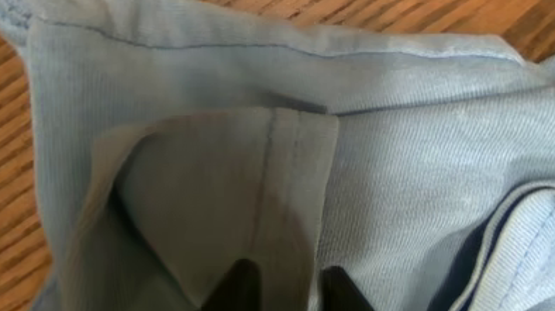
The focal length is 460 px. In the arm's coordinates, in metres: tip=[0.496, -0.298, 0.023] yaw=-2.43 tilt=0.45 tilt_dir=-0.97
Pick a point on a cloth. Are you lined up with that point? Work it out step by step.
Cloth: pixel (512, 186)
Where the gripper would land: (286, 263)
Error right in the picture ≈ 0.053 m
Error up in the picture ≈ 0.019 m
Picture right, in the arm's axes = (cos(yaw), sin(yaw)) = (cos(-2.43), sin(-2.43)) = (-0.757, -0.653)
Picture up, in the arm's axes = (-sin(yaw), cos(yaw)) = (0.653, -0.757)
Move = error right · picture right + error up · picture up = 0.053 · (-0.757, -0.653) + 0.019 · (0.653, -0.757) = (-0.028, -0.049) m
New position = tip + move = (0.496, -0.298) + (-0.028, -0.049) = (0.468, -0.347) m
Distance to move = √((-0.028)² + (-0.049)²) = 0.056 m
Lined up (within 0.02 m)? 0.056 ≥ 0.02, so no
